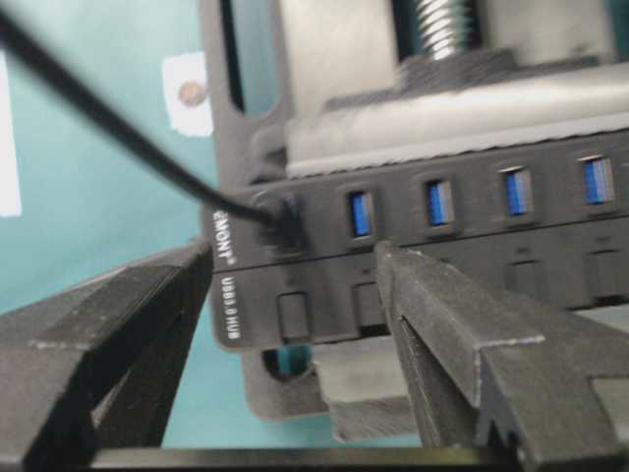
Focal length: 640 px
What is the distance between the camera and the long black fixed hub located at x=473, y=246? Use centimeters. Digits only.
17

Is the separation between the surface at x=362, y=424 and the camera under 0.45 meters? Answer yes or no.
Yes

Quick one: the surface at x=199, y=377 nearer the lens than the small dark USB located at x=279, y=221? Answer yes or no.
No

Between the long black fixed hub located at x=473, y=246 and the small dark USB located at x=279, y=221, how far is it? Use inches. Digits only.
2

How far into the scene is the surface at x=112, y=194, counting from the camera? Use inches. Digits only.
9

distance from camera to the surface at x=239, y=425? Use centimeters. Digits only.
23

